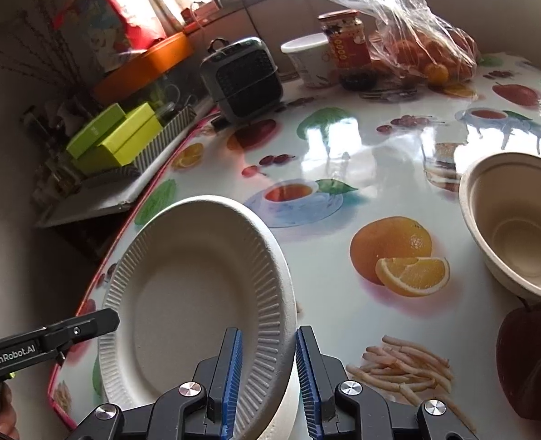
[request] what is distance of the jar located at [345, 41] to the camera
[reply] 354 millimetres.
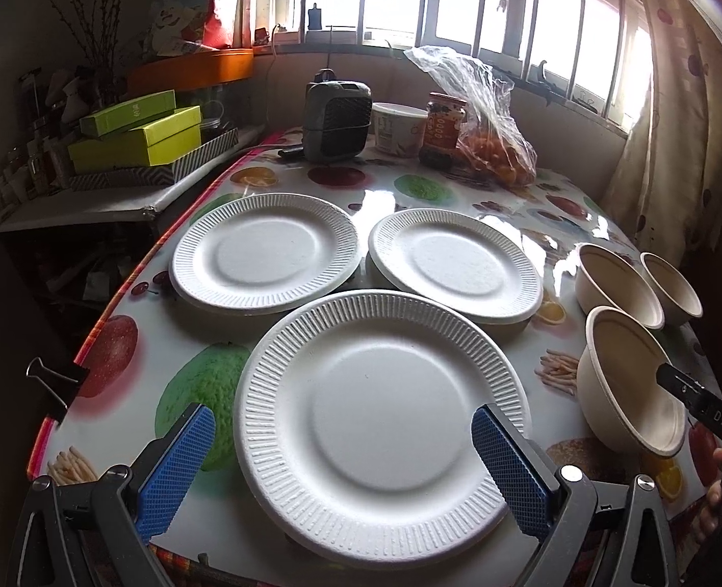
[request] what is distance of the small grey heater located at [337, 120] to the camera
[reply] 421 millimetres.
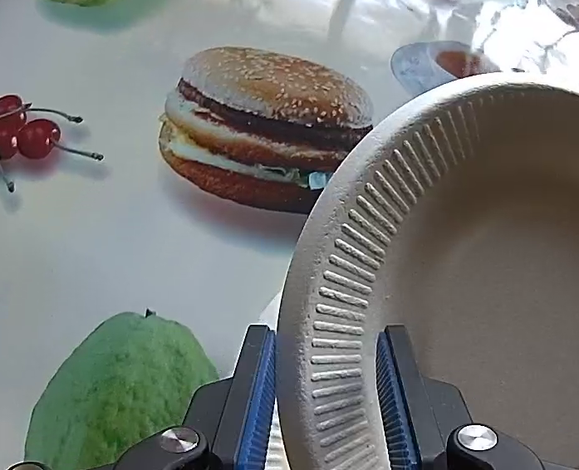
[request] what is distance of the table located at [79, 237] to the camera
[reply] 175 millimetres.
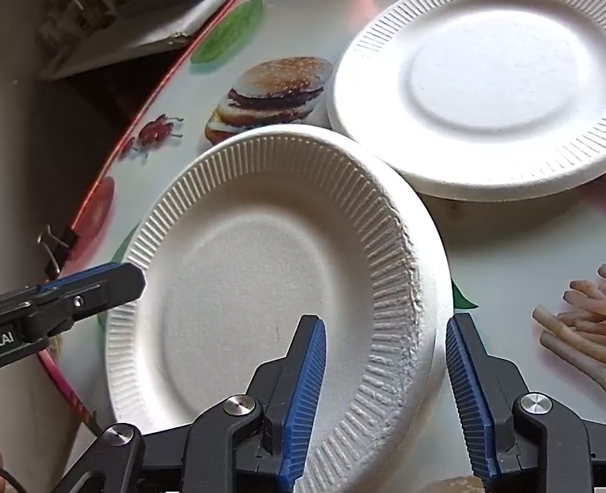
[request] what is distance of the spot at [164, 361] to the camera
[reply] 197 millimetres.
